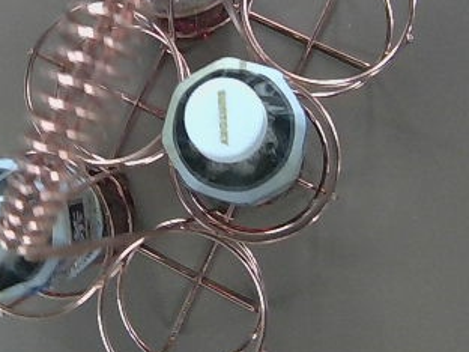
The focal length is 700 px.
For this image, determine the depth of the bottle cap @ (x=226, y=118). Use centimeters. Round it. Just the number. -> 26
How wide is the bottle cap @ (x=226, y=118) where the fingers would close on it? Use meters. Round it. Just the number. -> 0.03
